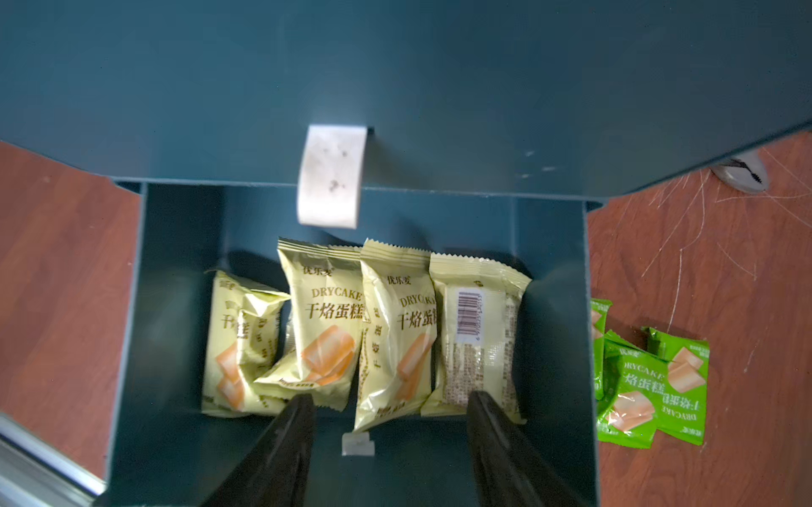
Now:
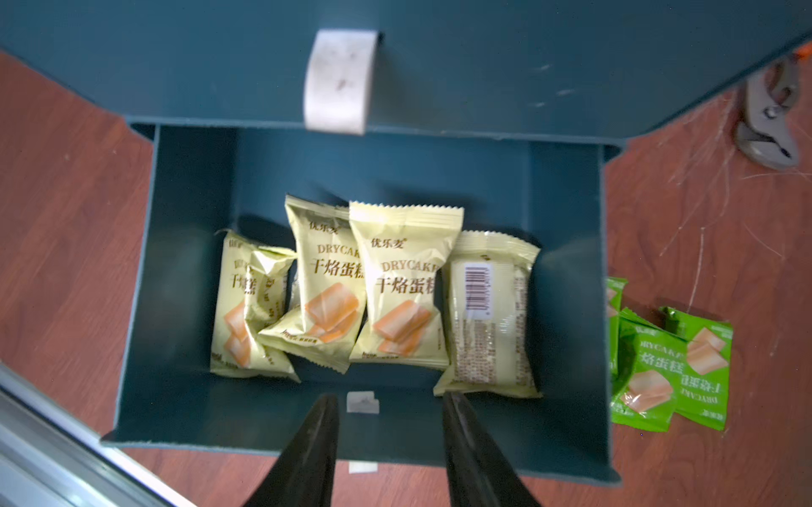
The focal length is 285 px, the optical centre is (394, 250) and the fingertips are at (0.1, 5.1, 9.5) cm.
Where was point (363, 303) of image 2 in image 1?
[359, 342]
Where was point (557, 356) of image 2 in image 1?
[544, 380]
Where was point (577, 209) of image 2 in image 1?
[564, 247]
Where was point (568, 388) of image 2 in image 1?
[554, 411]
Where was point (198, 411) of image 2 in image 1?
[192, 459]
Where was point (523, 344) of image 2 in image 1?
[510, 370]
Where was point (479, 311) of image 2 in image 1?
[470, 336]
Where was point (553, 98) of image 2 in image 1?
[538, 172]
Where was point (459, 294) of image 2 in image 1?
[451, 318]
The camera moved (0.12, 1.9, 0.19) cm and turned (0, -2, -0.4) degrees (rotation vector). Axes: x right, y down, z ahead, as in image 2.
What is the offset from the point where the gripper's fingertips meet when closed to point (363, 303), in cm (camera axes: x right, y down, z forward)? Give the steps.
In image 1: (359, 342)
Lens distortion: small
With the camera's turn undone = (359, 342) rotated by (0, 2, 0.4) degrees = (368, 341)
Parallax in y = 341 − 303 = 38 px
Pixels from centre = 341 − 250 = 91 px
Depth = (focal length × move down − pixels from centre × move ahead) ÷ parallax = (285 × 1.9 − 91 × 0.19) ÷ 38 = (541.5 − 17.29) ÷ 38 = 524.21 ÷ 38 = 13.8 cm
Right of the camera ≈ -1.5 cm
Down from the camera ≈ 2.4 cm
From the fingertips = (right, down, depth) − fingertips = (-1.5, 2.4, 13.8) − (0.1, 5.1, 9.5) = (-1.6, -2.7, 4.3) cm
Between the fingers? no
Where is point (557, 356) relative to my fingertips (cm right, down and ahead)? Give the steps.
In image 1: (544, 380)
Lens distortion: small, but non-square pixels can throw off triangulation
Depth ≈ 13.3 cm
Right of the camera ≈ 7.6 cm
Down from the camera ≈ 4.7 cm
From the fingertips = (right, down, depth) − fingertips = (7.6, 4.7, 13.3) − (0.1, 5.1, 9.5) = (7.5, -0.4, 3.8) cm
Between the fingers? no
